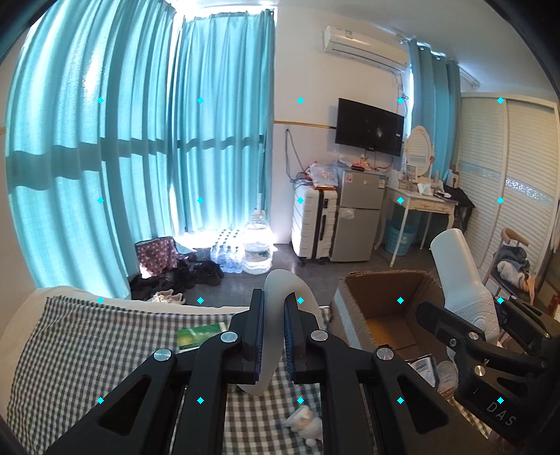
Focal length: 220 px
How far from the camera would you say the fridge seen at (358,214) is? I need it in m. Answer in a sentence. The z-distance from the camera to the fridge seen at (358,214) is 1.68 meters.
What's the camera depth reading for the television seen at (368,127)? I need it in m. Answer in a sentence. The television seen at (368,127) appears at a camera distance of 1.73 meters.
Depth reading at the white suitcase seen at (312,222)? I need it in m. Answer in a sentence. The distance between the lens and the white suitcase seen at (312,222) is 1.68 meters.
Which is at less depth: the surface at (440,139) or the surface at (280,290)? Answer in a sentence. Weighing the surface at (440,139) against the surface at (280,290) for camera distance, the nearer is the surface at (280,290).
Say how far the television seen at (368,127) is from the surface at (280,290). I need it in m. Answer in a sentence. The distance from the television seen at (368,127) to the surface at (280,290) is 2.06 meters.
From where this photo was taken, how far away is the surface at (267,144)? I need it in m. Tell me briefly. The depth of the surface at (267,144) is 1.83 meters.
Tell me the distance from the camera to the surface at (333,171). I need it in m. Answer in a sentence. From the lens, the surface at (333,171) is about 1.70 meters away.
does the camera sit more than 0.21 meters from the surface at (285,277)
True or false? false
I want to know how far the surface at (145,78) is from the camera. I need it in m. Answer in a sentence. The range from the camera to the surface at (145,78) is 1.07 meters.
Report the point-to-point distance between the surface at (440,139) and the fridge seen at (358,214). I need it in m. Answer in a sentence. The distance separating the surface at (440,139) and the fridge seen at (358,214) is roughly 1.51 meters.
